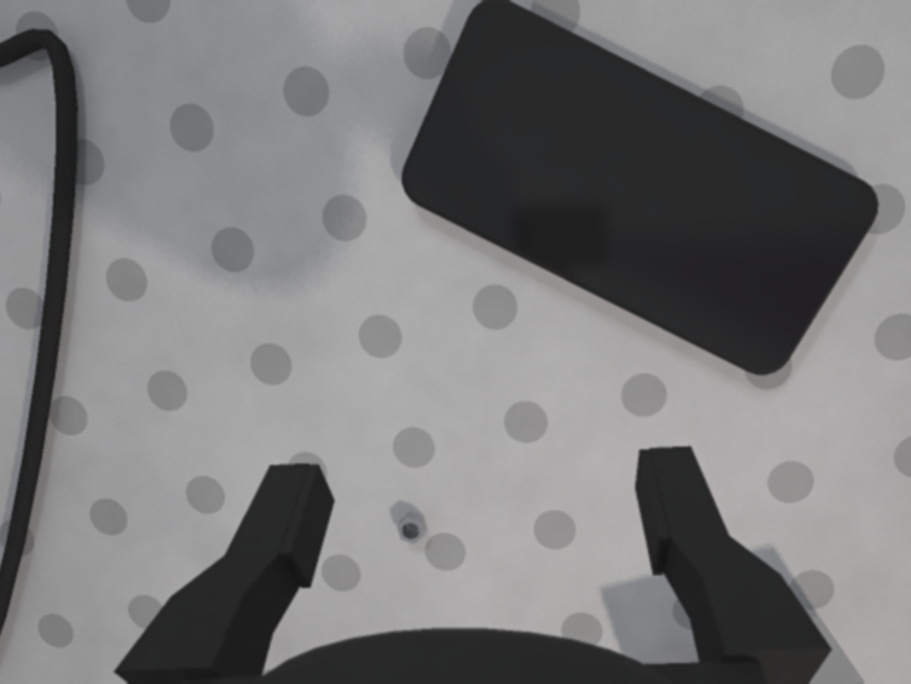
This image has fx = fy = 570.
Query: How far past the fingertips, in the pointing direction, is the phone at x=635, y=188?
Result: Around 0.086 m.
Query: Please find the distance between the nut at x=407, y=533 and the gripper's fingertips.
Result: Around 0.095 m.
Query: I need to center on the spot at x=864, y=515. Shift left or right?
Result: Right.
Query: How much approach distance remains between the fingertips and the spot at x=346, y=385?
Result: Around 0.067 m.
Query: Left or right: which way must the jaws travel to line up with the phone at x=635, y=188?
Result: Right.
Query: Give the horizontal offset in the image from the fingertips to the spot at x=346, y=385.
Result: Left by 0.054 m.
